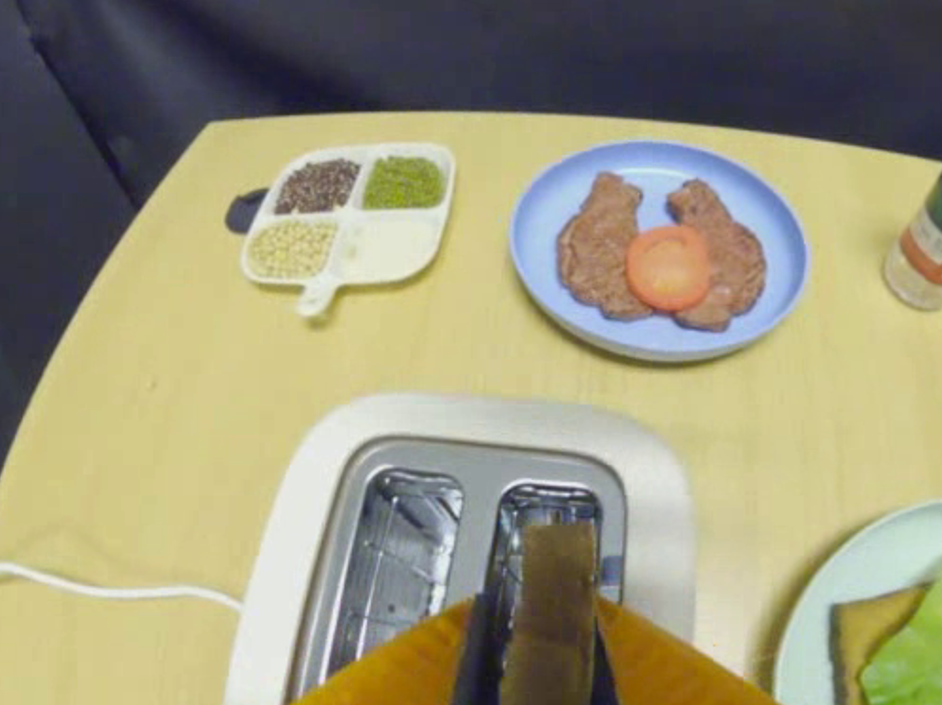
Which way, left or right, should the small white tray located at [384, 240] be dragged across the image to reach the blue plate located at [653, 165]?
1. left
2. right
2. right
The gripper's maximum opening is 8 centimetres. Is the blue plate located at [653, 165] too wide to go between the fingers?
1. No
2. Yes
2. Yes
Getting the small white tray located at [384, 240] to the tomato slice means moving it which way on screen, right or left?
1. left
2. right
2. right
